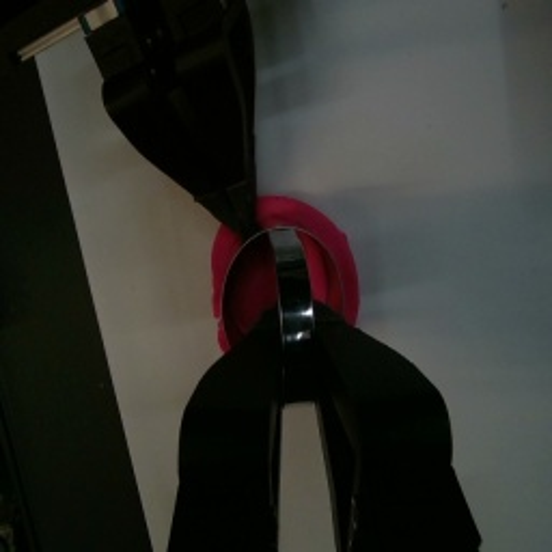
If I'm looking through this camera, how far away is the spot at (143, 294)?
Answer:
21.8 cm
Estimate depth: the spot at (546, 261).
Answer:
17.2 cm
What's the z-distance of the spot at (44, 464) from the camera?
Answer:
25.3 cm
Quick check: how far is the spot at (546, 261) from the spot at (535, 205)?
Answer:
2.3 cm
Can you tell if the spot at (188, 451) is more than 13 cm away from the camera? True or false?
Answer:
False
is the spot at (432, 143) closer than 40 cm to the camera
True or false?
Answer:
True
